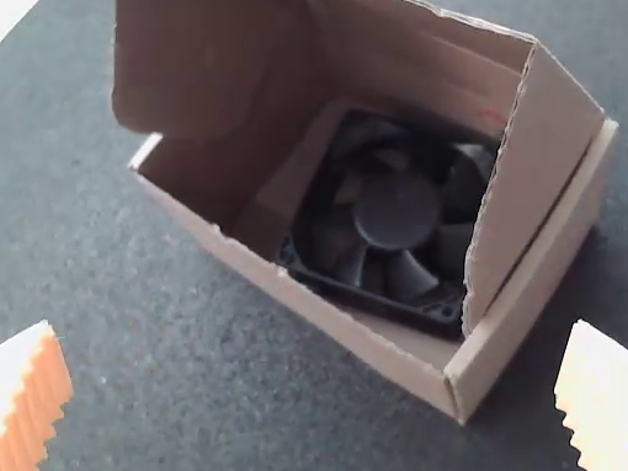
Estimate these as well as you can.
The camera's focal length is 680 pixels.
So how far away from us is the surface at <70, 466> in this picture? I need it in mm.

334

What's the distance to the cooling fan at <394, 219> from the camera position? I need it in mm.

323

Is the surface at <122, 226> in excess of 500 mm from the lens? (Y/N)

N

Could you estimate how far the surface at <89, 221> is from the camera? I need it in mm.

401

What's the distance between the surface at <122, 226> and the cooling fan at <394, 219>? I need it in mm.

168

Taking depth into account, what's the distance between the surface at <89, 221> and the surface at <70, 466>? I need it in mm.

152

Depth reading at the surface at <390, 199>? I need it in mm.

329

